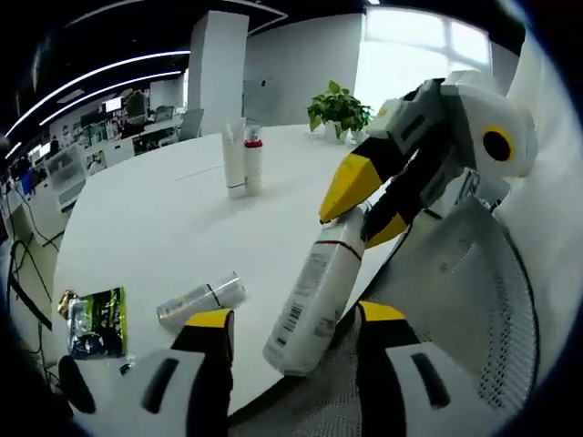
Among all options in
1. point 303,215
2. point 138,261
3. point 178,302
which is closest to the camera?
point 178,302

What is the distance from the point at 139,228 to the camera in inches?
12.52

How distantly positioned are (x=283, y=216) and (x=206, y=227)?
159mm

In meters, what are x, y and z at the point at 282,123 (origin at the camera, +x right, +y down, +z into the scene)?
(-0.195, -1.573, 2.875)

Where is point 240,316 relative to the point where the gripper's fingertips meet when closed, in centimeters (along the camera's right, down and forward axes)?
(-6.6, 7.2, 8.9)

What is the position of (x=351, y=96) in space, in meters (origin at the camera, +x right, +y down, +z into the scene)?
(0.326, -0.714, 0.914)

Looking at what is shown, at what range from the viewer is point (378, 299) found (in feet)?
0.79

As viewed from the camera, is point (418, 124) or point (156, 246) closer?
point (418, 124)

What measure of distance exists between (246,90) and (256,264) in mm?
3749

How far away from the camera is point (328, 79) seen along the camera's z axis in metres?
2.13

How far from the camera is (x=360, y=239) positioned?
120 mm

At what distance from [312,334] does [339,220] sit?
0.237ft

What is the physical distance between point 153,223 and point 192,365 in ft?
1.29

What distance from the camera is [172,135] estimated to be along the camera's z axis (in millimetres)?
2270

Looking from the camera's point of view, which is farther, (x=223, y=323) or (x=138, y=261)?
(x=138, y=261)

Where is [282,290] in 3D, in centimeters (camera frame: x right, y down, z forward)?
(-1.7, 9.9, 25.3)

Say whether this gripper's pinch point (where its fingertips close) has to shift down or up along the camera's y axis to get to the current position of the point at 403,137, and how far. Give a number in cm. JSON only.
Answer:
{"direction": "up", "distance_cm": 10.2}

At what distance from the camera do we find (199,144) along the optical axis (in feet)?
2.81

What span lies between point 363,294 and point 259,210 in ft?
0.87

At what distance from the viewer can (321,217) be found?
0.12m

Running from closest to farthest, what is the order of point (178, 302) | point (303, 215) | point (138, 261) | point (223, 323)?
point (223, 323), point (178, 302), point (138, 261), point (303, 215)

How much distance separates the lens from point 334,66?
6.477 feet

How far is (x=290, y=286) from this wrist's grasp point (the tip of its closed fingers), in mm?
143

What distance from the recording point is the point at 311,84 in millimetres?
2298

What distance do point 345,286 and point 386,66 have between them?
2701 millimetres

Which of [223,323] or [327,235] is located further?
[327,235]

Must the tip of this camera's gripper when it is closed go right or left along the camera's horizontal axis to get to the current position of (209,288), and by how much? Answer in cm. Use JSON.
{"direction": "left", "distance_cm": 10.2}
